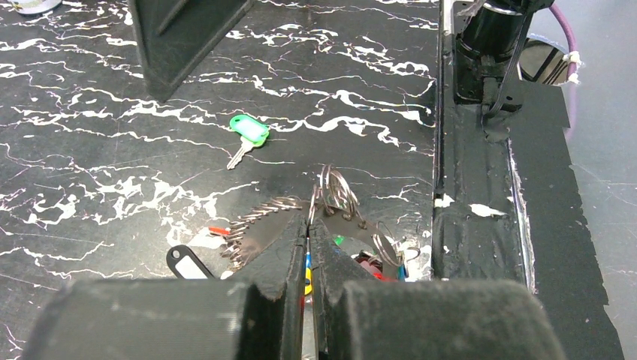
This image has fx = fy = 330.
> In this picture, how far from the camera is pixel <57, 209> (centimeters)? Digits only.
28.7
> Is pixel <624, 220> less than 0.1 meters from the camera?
No
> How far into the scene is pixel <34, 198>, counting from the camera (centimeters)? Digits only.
29.3
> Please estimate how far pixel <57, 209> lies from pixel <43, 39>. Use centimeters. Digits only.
29.0
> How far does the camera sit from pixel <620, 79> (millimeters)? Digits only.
366
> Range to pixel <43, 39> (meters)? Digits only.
0.429
